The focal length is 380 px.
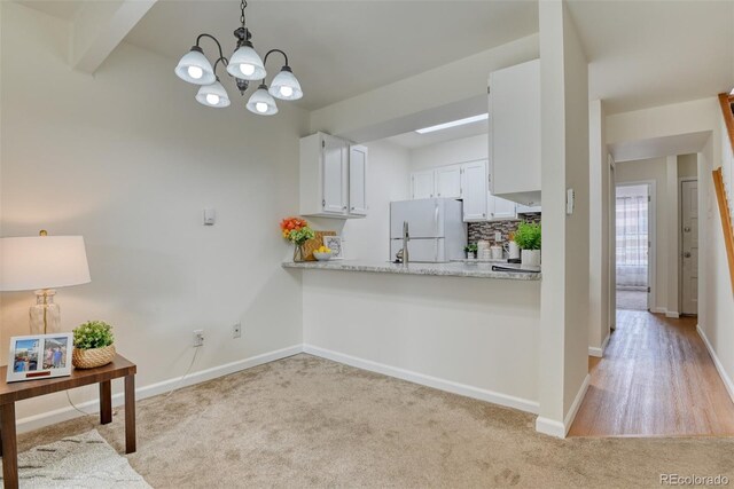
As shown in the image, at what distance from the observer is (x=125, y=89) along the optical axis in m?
2.62

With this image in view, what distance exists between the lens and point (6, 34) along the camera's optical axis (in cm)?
215

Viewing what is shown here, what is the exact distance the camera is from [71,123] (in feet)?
7.80

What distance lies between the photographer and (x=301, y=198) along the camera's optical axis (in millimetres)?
3797

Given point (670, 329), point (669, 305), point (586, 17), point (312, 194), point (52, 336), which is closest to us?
point (52, 336)

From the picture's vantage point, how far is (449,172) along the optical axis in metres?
5.62

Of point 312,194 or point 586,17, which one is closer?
point 586,17

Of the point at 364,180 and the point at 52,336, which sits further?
the point at 364,180

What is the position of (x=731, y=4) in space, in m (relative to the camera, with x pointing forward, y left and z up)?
(2.14, -2.05, 1.35)

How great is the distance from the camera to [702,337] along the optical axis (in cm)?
430

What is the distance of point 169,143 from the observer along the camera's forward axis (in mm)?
2834

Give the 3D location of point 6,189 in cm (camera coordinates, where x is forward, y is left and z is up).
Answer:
(213, 201, 31)

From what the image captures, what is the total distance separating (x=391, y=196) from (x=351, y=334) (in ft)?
9.16

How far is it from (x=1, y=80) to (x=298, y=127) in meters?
2.18

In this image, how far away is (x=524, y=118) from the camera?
2.35 metres

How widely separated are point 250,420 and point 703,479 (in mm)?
2307

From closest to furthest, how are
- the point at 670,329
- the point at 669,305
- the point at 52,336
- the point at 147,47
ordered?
the point at 52,336 < the point at 147,47 < the point at 670,329 < the point at 669,305

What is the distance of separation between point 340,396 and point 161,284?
153cm

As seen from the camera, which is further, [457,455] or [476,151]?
[476,151]

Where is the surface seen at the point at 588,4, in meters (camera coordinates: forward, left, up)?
(2.14, -1.24, 1.35)

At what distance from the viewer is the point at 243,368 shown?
3301 millimetres

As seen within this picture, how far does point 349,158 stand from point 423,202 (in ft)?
5.55

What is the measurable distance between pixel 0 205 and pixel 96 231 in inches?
18.6
